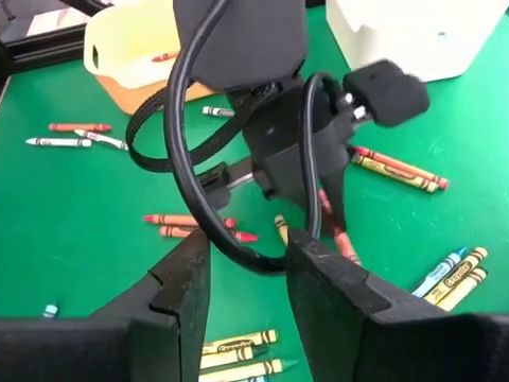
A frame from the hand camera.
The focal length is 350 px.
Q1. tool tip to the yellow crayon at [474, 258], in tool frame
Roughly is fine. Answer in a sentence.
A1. Reaching the yellow crayon at [474, 258] means the fingers travel 18 cm to the right, 9 cm down and 13 cm forward.

